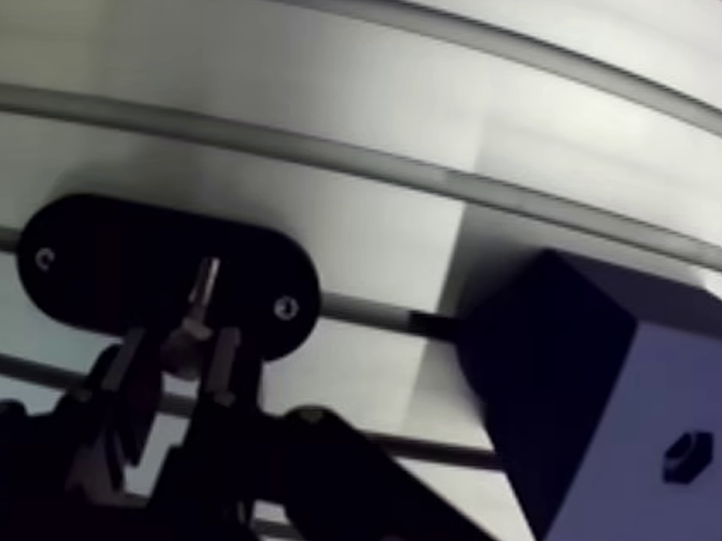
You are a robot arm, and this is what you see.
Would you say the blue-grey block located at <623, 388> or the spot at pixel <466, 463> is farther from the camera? It's the spot at pixel <466, 463>.
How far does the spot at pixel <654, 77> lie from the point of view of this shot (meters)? Its depth is about 0.208m.
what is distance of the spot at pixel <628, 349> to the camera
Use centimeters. Approximately 15.9cm.
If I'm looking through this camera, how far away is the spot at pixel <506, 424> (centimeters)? Depth: 21.9cm.
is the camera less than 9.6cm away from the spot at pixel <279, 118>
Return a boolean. False
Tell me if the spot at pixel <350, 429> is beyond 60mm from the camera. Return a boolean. True
